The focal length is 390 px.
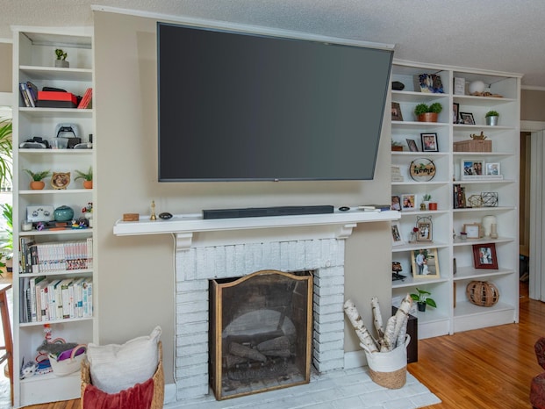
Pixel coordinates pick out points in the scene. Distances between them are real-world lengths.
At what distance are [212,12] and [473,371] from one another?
9.91 feet

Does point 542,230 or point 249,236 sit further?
point 542,230

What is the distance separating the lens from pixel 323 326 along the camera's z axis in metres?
2.74

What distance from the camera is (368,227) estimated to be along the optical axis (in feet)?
9.35

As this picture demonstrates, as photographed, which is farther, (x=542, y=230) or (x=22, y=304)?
(x=542, y=230)

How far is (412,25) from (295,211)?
55.1 inches

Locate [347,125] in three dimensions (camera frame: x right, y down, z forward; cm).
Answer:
(46, -49, 243)

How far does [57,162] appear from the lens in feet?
8.89

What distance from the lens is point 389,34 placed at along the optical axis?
104 inches

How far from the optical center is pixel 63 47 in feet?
8.82

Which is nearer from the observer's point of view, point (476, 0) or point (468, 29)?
point (476, 0)

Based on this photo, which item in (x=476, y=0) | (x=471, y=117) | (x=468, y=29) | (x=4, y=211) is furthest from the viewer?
(x=4, y=211)

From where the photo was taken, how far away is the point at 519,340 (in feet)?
11.1

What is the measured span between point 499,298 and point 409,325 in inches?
61.5

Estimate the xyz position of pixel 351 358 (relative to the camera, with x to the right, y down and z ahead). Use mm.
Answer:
(572, 1116, 2833)

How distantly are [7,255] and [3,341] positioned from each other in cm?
219

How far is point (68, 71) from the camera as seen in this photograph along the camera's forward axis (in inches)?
98.1

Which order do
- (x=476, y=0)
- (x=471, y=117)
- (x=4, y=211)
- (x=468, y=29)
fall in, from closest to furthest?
(x=476, y=0), (x=468, y=29), (x=471, y=117), (x=4, y=211)

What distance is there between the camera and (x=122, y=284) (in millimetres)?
2324

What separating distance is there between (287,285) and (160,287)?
0.82 m

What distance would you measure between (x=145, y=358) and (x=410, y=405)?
1.62 m

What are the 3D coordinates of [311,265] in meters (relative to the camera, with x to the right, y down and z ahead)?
(0.27, 0.42, 2.68)

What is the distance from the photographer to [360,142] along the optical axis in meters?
2.49
